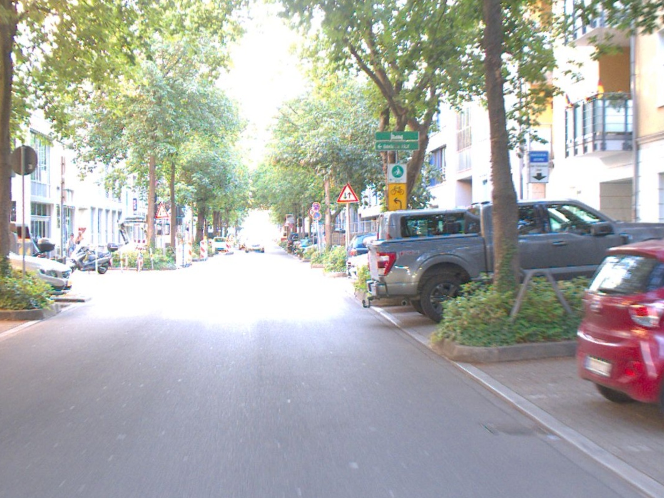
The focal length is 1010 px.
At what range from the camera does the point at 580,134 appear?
26.5m

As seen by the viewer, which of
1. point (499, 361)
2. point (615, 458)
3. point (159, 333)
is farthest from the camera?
point (159, 333)

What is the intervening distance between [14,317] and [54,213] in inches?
1438

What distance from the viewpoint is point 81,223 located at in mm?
64582

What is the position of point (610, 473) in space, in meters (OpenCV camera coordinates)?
(1.81, 1.40, 6.67)

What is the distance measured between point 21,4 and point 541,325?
1145 cm

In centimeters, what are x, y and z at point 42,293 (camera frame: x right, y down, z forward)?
(-575, 85, 1991)

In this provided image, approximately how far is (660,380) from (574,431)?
30.1 inches

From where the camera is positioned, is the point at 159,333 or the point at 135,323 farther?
the point at 135,323

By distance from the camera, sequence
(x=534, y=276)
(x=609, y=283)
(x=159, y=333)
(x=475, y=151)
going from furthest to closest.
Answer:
(x=475, y=151)
(x=159, y=333)
(x=534, y=276)
(x=609, y=283)

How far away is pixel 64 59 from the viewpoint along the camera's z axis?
74.9ft

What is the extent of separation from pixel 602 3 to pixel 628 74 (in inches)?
521

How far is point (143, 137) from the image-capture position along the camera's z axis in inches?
1720

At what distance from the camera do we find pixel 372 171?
36889 millimetres

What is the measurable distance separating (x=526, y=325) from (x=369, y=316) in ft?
22.3

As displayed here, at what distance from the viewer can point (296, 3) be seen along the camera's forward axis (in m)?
13.1

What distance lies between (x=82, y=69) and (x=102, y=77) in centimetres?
65

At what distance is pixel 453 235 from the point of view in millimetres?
17722

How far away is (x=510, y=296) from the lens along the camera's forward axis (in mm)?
13219

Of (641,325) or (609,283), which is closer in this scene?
(641,325)

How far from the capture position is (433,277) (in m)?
17.8

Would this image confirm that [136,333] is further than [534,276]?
Yes

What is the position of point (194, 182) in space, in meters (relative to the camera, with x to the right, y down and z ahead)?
(-10.17, -4.63, 74.30)
